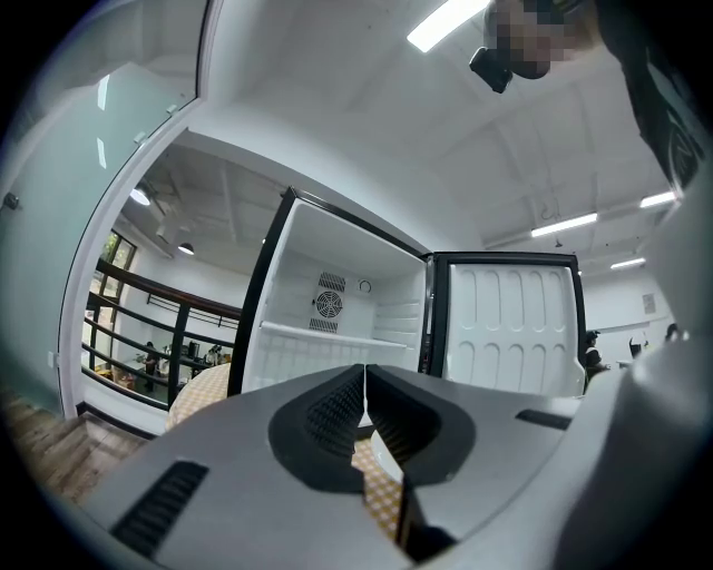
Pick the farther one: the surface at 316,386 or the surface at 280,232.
surface at 280,232
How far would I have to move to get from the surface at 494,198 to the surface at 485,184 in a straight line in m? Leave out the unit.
0.42
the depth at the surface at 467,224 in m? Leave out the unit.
2.98
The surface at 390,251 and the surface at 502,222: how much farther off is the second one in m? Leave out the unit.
2.42
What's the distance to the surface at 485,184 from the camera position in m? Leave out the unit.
2.23
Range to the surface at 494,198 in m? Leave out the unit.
2.42
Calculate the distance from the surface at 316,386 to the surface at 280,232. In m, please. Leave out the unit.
0.25
